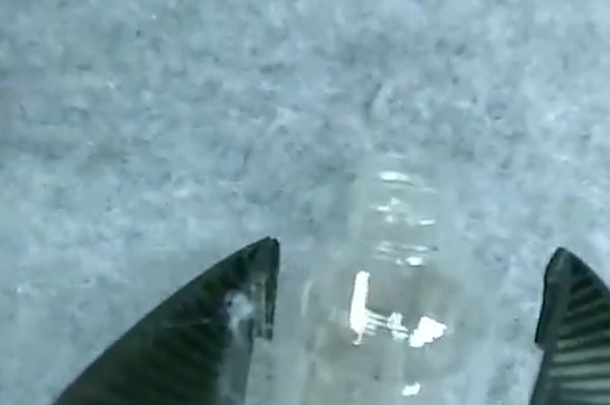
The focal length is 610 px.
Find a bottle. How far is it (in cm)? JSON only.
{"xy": [390, 364], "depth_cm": 14.5}
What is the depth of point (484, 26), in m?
0.122
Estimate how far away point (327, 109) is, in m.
0.127
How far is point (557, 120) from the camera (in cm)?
12.8
